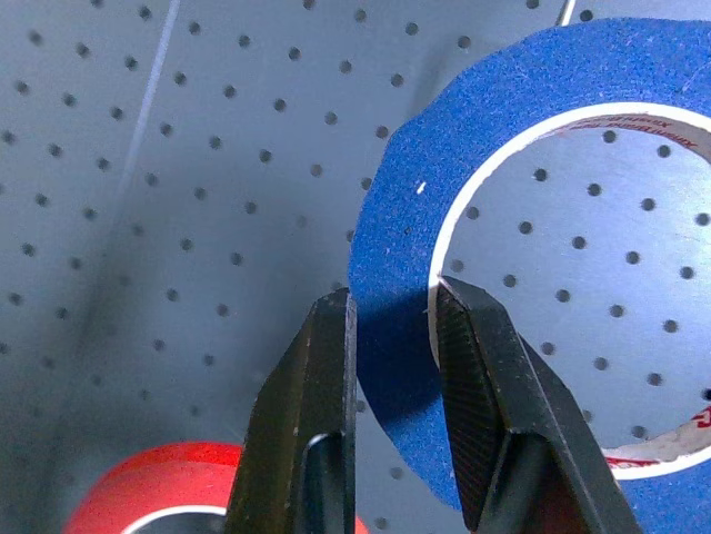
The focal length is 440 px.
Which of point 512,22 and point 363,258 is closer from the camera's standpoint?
point 363,258

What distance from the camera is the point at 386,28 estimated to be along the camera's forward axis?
0.196m

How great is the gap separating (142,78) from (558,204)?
20.2 cm

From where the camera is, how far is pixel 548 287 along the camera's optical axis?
0.197 meters

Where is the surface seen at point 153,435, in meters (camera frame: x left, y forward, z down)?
(0.097, 0.214, 0.084)

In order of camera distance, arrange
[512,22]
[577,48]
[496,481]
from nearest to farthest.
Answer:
[496,481] → [577,48] → [512,22]

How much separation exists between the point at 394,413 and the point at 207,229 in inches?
5.57

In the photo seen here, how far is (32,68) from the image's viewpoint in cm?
21.1

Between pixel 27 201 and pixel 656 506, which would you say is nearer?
pixel 656 506

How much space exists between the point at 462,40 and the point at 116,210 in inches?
7.10

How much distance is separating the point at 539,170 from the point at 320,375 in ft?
0.549

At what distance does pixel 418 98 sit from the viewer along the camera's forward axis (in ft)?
0.645

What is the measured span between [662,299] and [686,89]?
5.20 inches

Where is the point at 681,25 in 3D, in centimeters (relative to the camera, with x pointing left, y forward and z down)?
(-7.0, 9.2, -5.0)

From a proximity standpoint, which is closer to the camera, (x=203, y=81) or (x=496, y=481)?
(x=496, y=481)

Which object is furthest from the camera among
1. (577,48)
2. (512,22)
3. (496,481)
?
(512,22)

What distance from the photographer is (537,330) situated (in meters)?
0.198

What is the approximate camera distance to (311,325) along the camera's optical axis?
0.081 metres

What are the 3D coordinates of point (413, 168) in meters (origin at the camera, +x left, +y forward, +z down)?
(-0.014, 0.098, -0.021)

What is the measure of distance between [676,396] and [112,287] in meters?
0.268

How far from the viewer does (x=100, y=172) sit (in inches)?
8.29

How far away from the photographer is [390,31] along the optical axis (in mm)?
196

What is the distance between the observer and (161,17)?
8.06 inches
